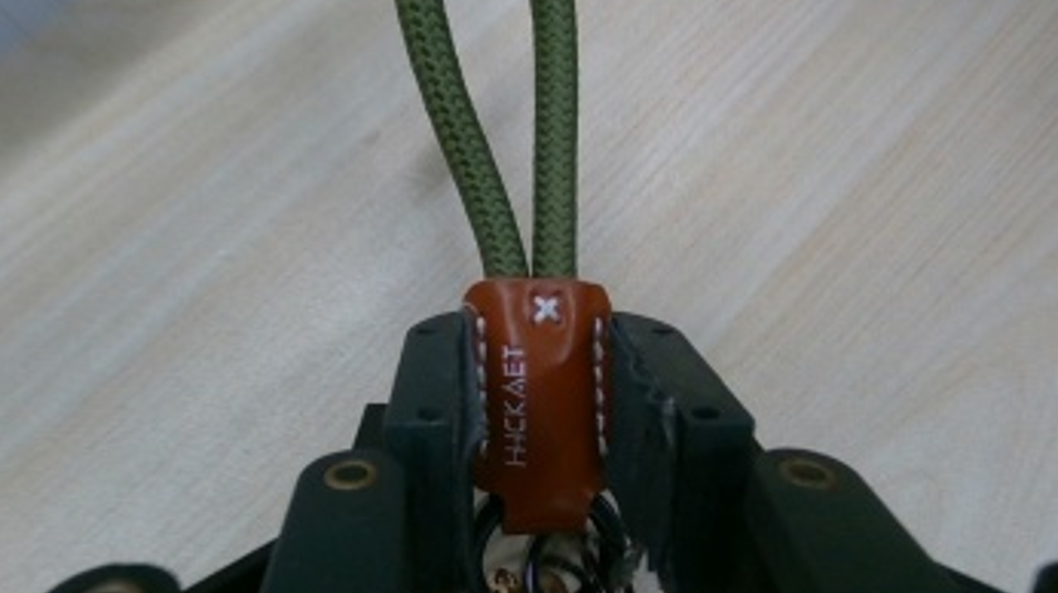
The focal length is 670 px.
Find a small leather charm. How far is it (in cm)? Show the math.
Location: (542, 316)
Opposite edges: (538, 279), (538, 533)
Apparent size = 533 − 279 = 254 px
True size ≈ 3.5 cm
Depth = focal length × true size / apparent size = 670 × 3.5 / 254 = 9.2 cm
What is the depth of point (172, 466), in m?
0.12
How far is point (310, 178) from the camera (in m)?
0.14
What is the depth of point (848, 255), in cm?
13.7
